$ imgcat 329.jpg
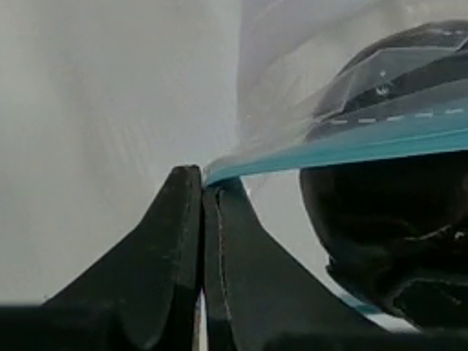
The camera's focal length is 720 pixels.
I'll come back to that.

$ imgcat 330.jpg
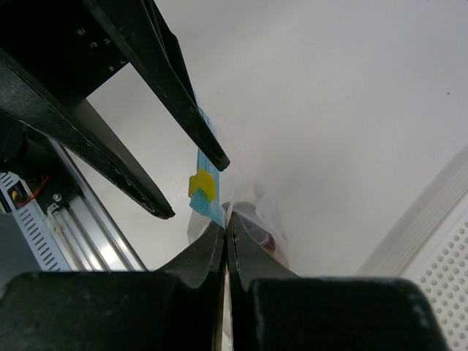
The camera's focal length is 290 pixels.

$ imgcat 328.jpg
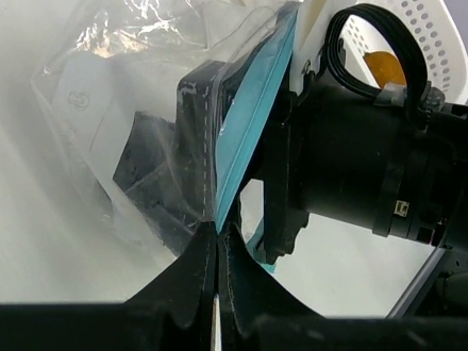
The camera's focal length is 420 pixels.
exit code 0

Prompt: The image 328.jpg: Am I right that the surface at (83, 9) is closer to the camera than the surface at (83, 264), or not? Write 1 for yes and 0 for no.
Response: 0

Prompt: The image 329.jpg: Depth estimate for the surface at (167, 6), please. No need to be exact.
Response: It's 32cm away.

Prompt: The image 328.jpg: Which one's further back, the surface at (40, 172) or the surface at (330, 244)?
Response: The surface at (330, 244) is farther.

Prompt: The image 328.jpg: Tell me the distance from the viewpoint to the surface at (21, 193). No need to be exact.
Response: Roughly 22cm.

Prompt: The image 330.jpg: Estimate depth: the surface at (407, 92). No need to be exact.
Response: It's about 45cm away.

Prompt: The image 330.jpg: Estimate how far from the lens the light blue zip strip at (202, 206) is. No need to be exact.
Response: That's 12cm.

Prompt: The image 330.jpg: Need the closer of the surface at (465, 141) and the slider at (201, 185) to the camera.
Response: Looks like the slider at (201, 185).

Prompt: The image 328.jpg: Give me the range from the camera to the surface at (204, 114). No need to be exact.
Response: Somewhere near 15cm.

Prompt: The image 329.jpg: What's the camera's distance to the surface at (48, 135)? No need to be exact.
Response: I'd estimate 29cm.

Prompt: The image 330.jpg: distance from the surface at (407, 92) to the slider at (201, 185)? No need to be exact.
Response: Roughly 47cm in a straight line.

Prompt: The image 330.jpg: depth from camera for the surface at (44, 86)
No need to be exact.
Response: Around 9cm.

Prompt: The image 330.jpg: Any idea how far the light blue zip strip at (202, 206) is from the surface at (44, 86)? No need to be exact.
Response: Somewhere around 7cm.

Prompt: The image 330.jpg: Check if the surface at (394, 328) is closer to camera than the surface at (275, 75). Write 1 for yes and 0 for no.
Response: 1

